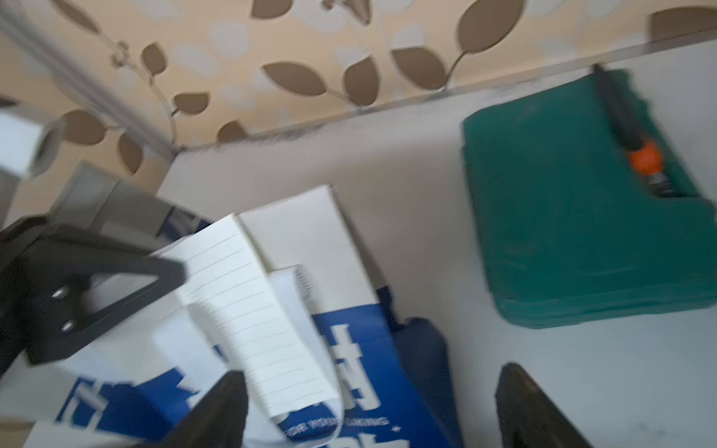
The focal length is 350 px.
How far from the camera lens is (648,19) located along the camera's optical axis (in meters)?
0.428

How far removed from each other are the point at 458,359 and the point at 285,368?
19.0cm

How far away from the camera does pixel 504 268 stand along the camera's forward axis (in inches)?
12.96

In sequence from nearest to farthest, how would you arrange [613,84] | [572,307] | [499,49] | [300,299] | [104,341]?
[300,299]
[104,341]
[572,307]
[613,84]
[499,49]

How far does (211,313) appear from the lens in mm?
245

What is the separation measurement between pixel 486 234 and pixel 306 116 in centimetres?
44.3

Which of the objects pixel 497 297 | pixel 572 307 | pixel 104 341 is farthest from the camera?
pixel 497 297

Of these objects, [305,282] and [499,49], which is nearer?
[305,282]

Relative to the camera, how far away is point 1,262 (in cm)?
20.4

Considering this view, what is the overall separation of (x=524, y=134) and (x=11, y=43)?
0.872m

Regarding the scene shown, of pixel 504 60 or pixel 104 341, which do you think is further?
pixel 504 60

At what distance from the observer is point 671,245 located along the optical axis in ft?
0.912

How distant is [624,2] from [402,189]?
1.170ft

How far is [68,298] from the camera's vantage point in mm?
221

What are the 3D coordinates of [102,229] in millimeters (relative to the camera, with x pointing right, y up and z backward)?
(-237, -3, -333)

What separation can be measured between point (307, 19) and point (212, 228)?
404mm

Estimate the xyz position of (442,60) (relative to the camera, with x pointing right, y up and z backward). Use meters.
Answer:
(0.131, 0.237, -0.524)

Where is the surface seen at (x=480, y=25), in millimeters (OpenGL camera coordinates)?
(173, 262, -472)

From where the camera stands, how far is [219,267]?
23.0 cm

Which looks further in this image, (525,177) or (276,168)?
(276,168)

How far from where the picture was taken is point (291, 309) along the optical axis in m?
0.234

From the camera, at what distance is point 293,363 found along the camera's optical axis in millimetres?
253

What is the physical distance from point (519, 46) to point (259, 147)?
485 mm
